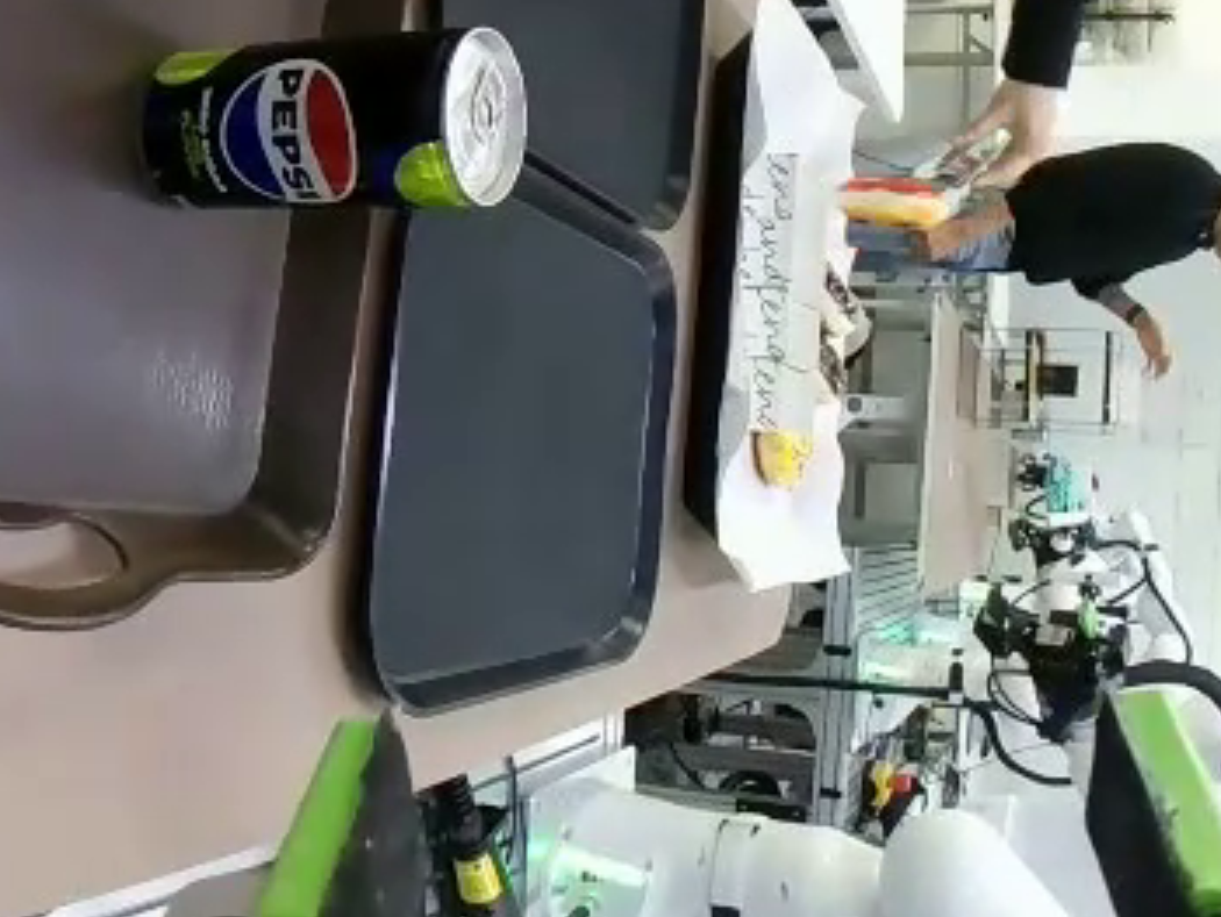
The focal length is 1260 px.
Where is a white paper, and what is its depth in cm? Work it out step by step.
Position in the image: (779, 531)
Edges: (777, 585), (799, 20)
Size in pixels = sqrt((799 - 777)^2 + (585 - 20)^2) = 565 px
True size ≈ 46.3 cm
Depth = focal length * true size / size in pixels = 1260 * 46.3 / 565 = 103.3 cm
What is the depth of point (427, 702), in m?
0.541
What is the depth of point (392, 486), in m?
0.519
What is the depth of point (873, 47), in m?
1.582
